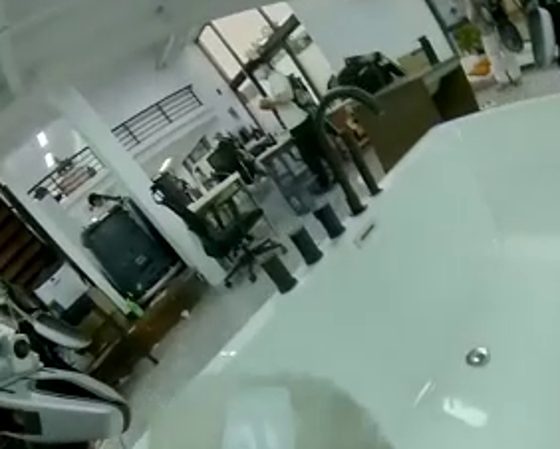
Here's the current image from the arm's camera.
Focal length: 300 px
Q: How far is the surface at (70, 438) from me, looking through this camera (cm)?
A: about 16.6 centimetres
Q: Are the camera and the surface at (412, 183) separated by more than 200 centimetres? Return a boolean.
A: false
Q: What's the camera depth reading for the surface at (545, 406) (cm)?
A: about 47.2 centimetres
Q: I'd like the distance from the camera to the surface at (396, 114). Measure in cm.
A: about 168.3 centimetres
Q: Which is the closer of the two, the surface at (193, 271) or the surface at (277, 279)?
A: the surface at (277, 279)
